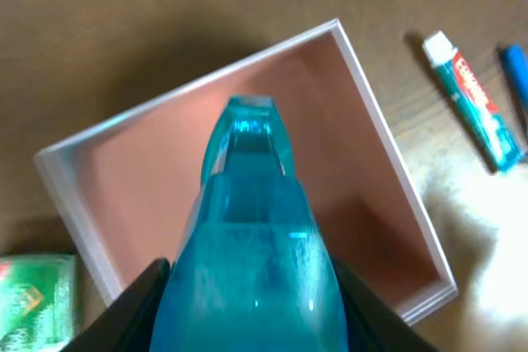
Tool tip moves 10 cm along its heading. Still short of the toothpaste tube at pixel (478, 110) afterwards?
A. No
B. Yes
B
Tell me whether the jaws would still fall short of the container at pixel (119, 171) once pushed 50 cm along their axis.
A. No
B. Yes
A
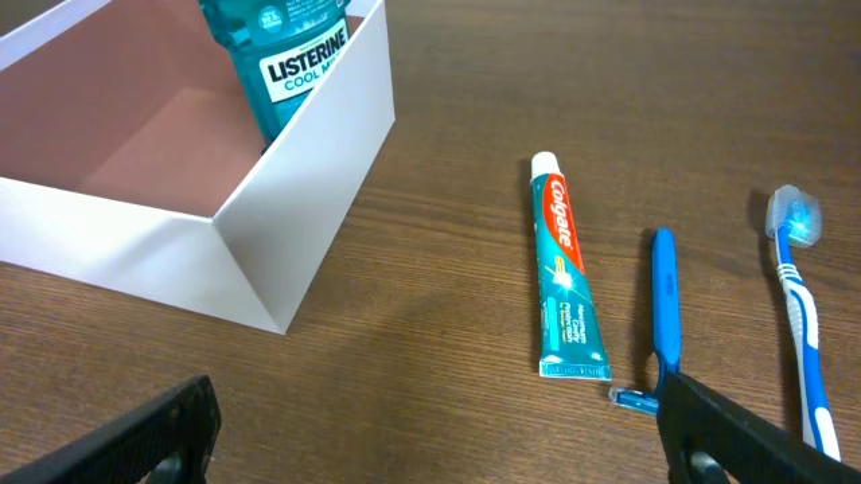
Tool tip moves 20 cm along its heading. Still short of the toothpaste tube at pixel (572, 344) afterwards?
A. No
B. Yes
A
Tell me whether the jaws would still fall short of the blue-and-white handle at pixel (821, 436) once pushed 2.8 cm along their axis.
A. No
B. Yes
B
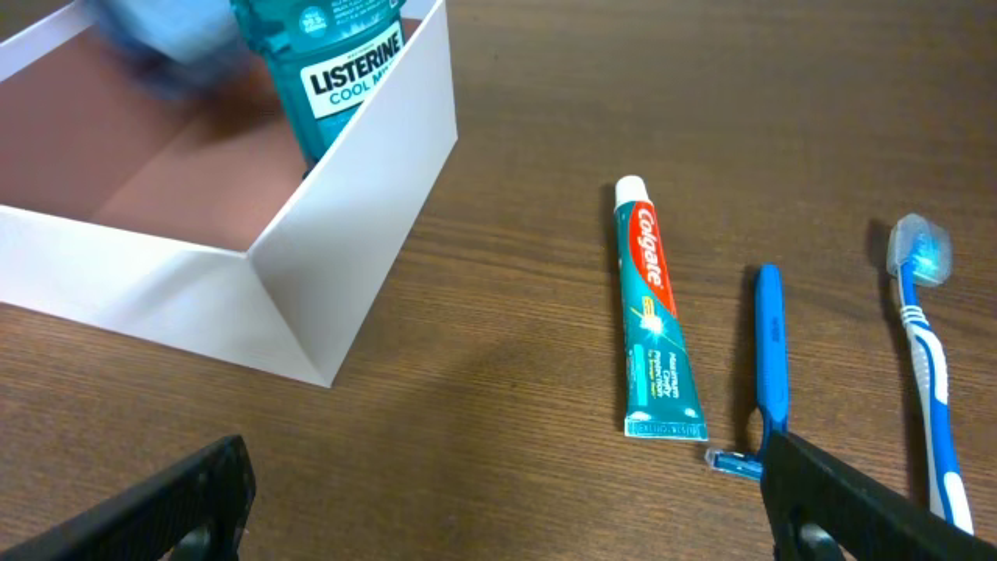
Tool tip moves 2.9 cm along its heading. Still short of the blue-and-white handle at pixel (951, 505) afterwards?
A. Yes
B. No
A
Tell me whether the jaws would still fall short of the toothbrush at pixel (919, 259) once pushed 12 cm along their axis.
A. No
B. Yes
B
